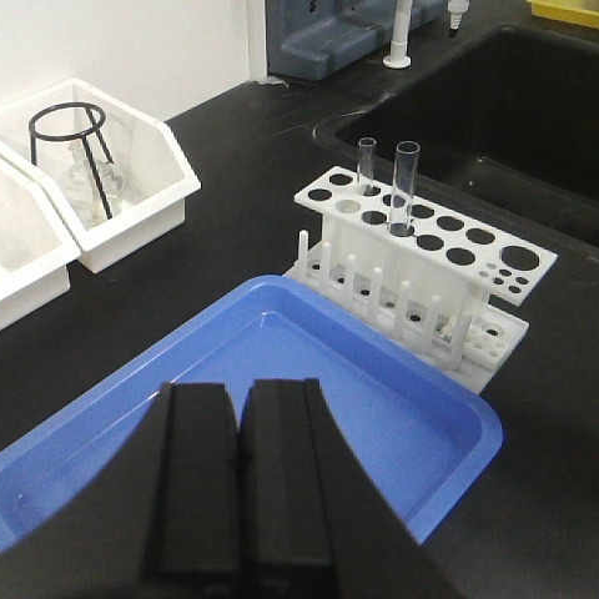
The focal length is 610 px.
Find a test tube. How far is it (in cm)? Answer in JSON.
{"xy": [406, 161], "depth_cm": 48.7}
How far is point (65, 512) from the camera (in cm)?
7.7
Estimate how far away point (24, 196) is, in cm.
60.0
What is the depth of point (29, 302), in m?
0.612
